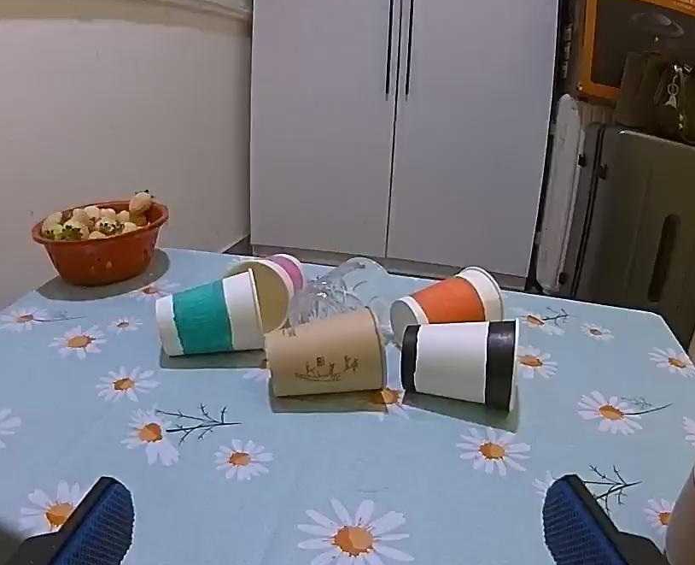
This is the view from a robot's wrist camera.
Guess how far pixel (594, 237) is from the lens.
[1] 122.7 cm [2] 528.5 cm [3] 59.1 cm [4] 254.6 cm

[1] 122.7 cm

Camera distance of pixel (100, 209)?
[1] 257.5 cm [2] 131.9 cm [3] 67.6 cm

[3] 67.6 cm

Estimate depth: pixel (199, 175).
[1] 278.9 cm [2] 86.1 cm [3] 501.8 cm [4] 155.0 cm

[4] 155.0 cm

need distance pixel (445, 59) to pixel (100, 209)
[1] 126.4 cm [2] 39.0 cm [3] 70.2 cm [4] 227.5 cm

[1] 126.4 cm

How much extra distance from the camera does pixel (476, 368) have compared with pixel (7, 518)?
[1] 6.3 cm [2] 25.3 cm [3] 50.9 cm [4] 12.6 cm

[4] 12.6 cm

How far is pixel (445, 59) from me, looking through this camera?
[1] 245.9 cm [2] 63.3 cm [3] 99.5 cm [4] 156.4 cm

[4] 156.4 cm

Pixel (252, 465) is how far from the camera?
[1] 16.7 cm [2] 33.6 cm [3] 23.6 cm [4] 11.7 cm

[2] 33.6 cm

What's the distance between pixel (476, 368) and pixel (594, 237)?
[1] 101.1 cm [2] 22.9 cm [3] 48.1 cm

[1] 101.1 cm

